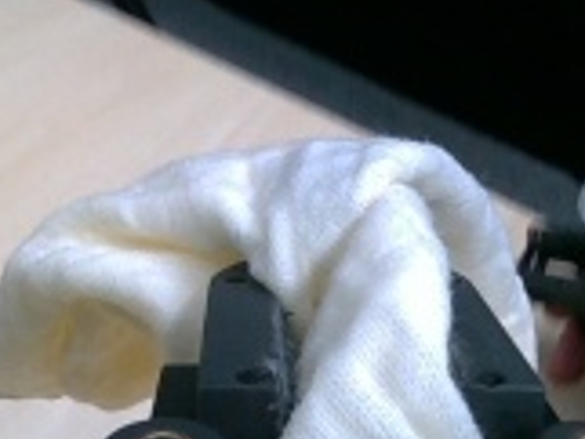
- Please report the distance between the lens and the fabric near column 347, row 386.
- 77 mm.
- Out of the point at column 488, row 277 and the point at column 168, row 437, which is closer in?
- The point at column 168, row 437.
- I need to know which is nearer the camera, the point at column 147, row 259 or the point at column 227, row 9.
- The point at column 147, row 259.
- Could you figure out which of the point at column 59, row 429 and the point at column 190, row 96 is farther away?
- The point at column 190, row 96.
- What's the spatial distance between the fabric near column 347, row 386 and the point at column 147, row 259?
- 44 mm.
- Could you estimate how far the point at column 172, row 237 is from the camera?
- 110 mm.
